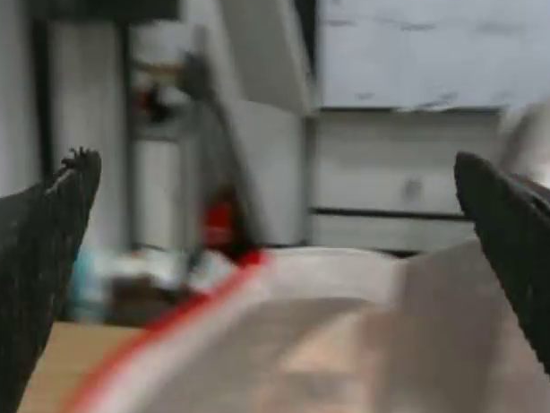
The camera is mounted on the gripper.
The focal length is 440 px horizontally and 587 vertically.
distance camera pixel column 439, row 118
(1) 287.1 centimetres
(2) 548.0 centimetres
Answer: (1) 287.1 centimetres
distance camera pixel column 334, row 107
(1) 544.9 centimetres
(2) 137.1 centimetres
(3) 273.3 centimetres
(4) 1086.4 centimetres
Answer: (3) 273.3 centimetres
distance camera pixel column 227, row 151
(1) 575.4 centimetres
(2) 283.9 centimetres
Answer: (2) 283.9 centimetres
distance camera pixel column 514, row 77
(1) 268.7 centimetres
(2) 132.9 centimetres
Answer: (1) 268.7 centimetres
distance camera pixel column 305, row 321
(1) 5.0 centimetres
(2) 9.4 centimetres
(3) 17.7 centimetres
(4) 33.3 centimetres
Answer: (4) 33.3 centimetres
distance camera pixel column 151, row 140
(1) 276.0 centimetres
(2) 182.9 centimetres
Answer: (2) 182.9 centimetres
